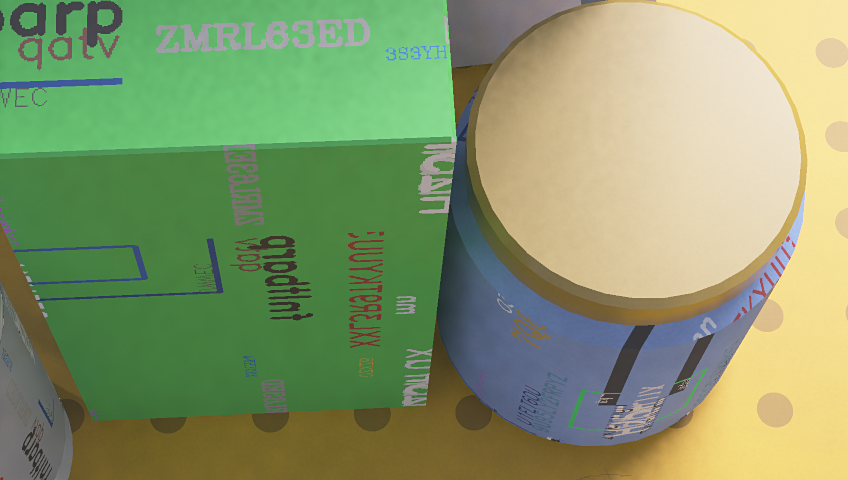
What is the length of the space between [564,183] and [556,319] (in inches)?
1.29

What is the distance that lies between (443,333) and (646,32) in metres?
0.116

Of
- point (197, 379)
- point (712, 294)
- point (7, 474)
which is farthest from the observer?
point (197, 379)

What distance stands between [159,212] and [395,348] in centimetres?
10.8

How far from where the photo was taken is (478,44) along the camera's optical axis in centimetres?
54.7

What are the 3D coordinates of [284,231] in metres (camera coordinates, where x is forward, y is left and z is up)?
(0.394, 0.030, 0.002)

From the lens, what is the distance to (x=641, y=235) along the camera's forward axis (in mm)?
423

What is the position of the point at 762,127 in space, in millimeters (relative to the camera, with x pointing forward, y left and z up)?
(435, -81, 27)

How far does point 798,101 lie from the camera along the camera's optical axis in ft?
1.842

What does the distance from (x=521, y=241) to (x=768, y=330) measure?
13.8 centimetres

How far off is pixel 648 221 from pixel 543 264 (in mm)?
27

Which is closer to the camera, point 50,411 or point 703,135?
point 703,135

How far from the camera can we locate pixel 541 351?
1.479ft

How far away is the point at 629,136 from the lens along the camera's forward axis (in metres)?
0.433

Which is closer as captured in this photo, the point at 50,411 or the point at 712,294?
the point at 712,294

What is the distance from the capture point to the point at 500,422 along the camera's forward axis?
0.519 metres

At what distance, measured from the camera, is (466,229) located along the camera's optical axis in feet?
1.450

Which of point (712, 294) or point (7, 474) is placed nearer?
point (712, 294)

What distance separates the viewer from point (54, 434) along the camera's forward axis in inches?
18.95

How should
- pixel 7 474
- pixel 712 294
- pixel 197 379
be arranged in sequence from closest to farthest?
1. pixel 712 294
2. pixel 7 474
3. pixel 197 379

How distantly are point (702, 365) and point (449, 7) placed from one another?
0.434 ft

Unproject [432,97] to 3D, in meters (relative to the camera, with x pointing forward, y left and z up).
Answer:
(0.359, -0.002, 0.028)

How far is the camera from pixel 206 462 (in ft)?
1.679
